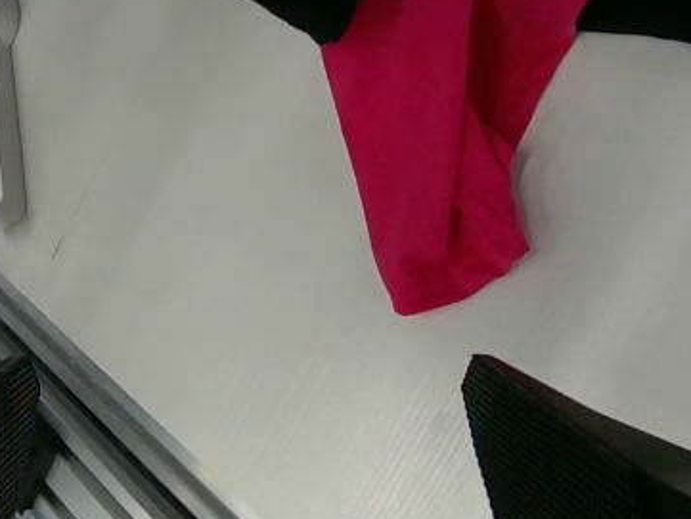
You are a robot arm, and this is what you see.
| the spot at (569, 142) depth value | 32.8 cm |
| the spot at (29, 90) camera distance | 53.1 cm |
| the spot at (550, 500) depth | 11.0 cm |
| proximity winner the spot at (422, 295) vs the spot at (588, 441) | the spot at (588, 441) |
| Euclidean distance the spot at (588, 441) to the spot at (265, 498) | 29.6 cm |
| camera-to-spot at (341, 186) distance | 38.1 cm |
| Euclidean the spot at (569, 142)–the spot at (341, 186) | 11.0 cm |
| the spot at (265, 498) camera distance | 37.0 cm |
